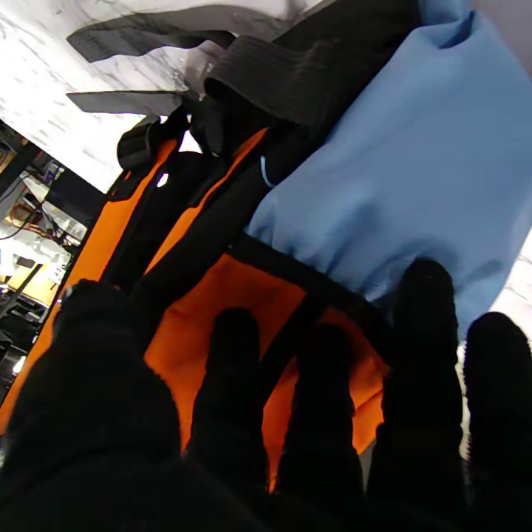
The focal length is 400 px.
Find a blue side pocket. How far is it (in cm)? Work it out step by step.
Location: (418, 164)
Edges: (348, 289), (522, 66)
Span in the image = √((522 - 348)² + (289 - 66)²) = 283 px
True span ≈ 9.1 cm
Distance = focal length × true span / span in the image = 400 × 9.1 / 283 = 12.9 cm
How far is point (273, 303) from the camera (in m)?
0.142
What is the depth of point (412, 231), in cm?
12.9
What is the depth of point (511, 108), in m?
0.129
